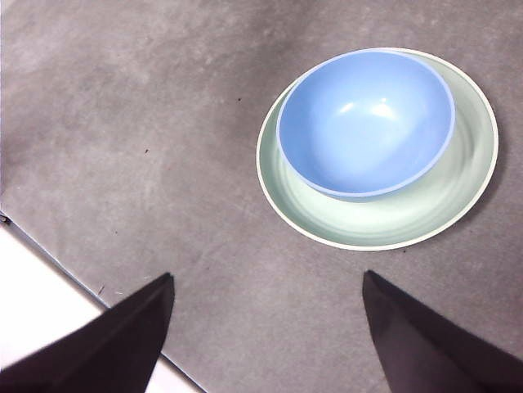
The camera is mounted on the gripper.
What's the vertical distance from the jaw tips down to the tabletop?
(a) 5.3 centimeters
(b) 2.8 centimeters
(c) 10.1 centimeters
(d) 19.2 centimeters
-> d
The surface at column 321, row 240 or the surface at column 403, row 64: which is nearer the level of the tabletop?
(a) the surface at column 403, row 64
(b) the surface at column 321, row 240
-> b
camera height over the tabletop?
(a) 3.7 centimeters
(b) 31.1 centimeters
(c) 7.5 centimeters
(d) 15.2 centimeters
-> b
